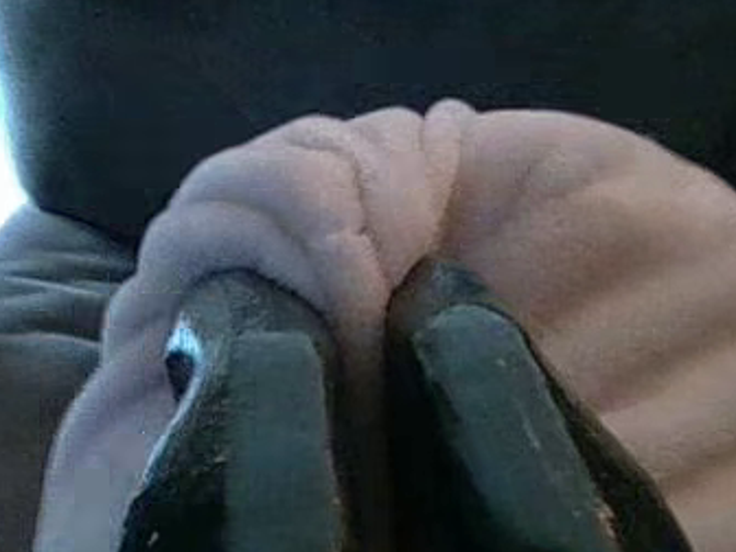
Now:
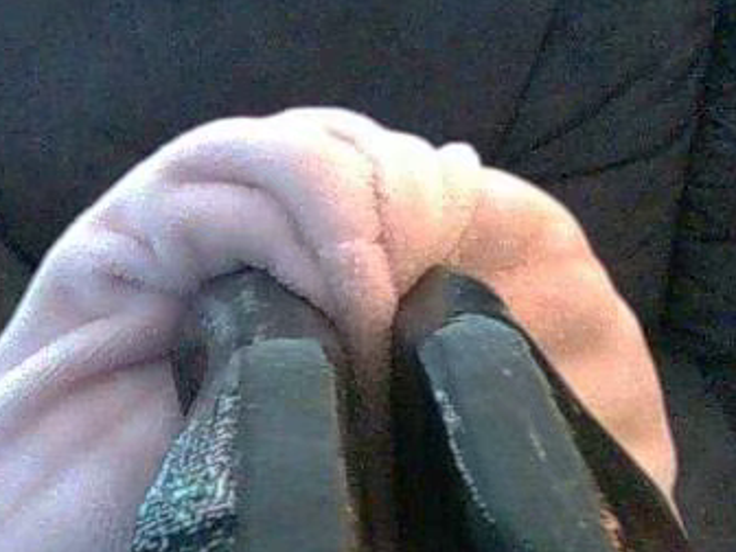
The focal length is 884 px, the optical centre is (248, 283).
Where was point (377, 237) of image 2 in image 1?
moved
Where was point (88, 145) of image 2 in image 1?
hidden
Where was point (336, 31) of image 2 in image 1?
[549, 53]
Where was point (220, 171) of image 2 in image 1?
moved
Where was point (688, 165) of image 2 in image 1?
out of view
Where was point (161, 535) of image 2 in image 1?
on the gripper
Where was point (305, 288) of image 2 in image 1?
moved
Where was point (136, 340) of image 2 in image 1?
moved
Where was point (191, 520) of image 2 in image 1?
on the gripper
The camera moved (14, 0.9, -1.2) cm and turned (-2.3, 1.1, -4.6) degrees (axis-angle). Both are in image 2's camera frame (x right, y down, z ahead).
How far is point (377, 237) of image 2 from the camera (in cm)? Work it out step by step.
Same point in image 1: it moved, so can't triangulate
Depth by eye ≈ 9.2 cm
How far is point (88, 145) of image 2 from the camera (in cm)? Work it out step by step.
Same point in image 1: hidden, so can't triangulate
Depth by eye ≈ 62.4 cm
